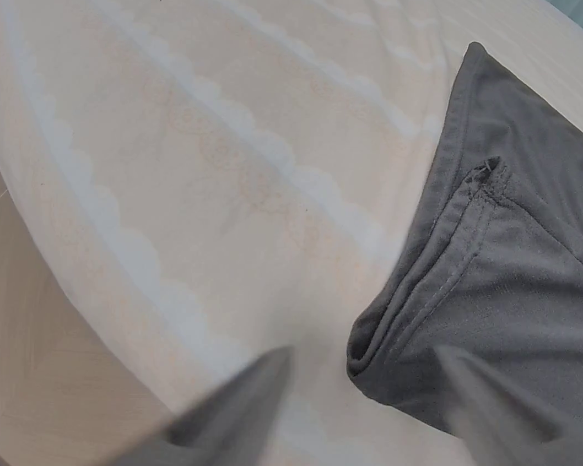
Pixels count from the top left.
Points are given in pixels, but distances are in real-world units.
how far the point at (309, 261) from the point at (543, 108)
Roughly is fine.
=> 26 cm
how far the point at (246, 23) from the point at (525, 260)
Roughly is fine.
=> 24 cm
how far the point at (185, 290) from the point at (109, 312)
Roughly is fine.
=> 3 cm
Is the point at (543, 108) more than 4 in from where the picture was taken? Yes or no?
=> yes
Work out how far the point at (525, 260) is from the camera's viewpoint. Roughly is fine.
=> 11 cm
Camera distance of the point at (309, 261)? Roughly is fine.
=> 12 cm
